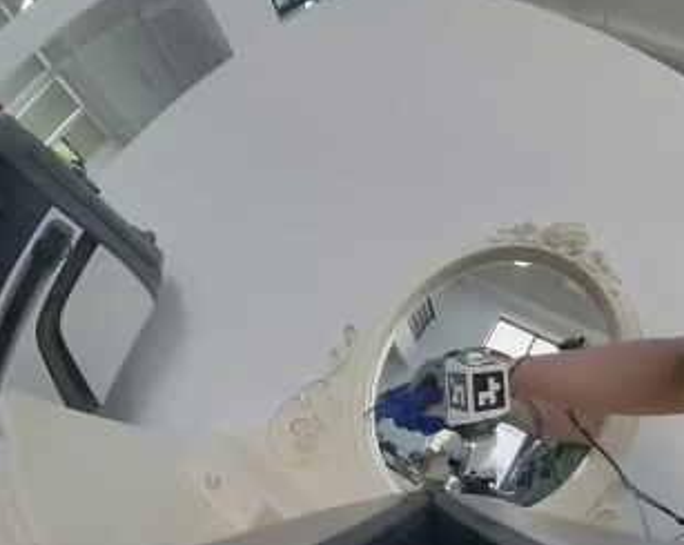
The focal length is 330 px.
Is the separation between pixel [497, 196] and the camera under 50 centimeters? No
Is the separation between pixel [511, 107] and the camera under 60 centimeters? No
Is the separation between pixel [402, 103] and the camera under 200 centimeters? Yes
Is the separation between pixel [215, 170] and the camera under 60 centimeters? No
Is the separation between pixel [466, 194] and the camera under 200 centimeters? Yes
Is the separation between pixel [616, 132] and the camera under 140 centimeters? Yes
